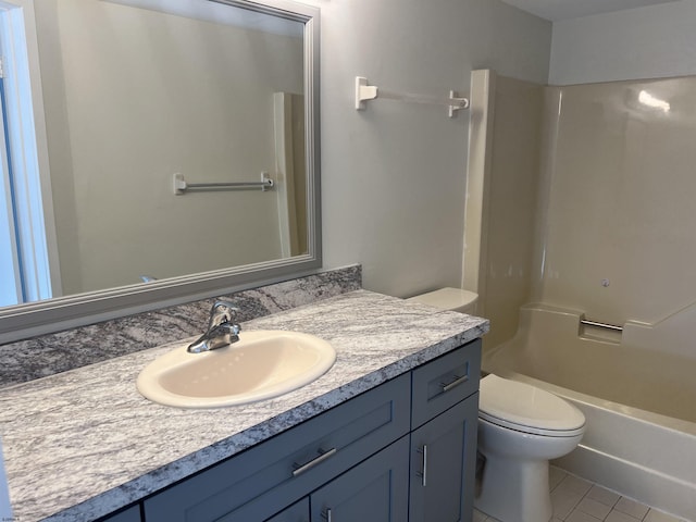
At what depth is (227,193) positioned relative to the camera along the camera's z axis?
60.2 inches

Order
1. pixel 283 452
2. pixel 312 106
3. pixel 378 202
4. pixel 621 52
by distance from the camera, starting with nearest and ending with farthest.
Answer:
pixel 283 452
pixel 312 106
pixel 378 202
pixel 621 52

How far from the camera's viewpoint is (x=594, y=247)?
287cm

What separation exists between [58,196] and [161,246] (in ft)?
0.93

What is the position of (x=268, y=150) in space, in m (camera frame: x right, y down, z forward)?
(-0.25, -0.35, 1.61)

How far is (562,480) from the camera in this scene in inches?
86.0

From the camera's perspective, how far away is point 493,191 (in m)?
2.61

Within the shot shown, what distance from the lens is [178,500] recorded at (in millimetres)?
887

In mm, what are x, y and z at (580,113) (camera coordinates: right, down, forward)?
(1275, -809, 2828)

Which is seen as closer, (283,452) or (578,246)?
(283,452)

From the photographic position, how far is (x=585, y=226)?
9.48 ft

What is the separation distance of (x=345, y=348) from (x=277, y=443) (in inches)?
14.5

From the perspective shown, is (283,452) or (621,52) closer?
(283,452)

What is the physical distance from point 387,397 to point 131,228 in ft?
2.55

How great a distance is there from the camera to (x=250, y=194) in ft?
5.22

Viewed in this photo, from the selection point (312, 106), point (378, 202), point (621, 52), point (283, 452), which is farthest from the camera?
point (621, 52)

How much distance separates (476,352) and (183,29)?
4.07 feet

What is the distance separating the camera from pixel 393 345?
1.37m

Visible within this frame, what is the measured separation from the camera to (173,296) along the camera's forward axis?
1.41 meters

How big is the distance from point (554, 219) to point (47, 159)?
262 cm

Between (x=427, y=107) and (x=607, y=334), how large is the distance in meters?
1.63

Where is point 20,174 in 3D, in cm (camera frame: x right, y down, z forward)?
(-71, -19, 112)

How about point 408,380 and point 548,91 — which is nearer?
point 408,380
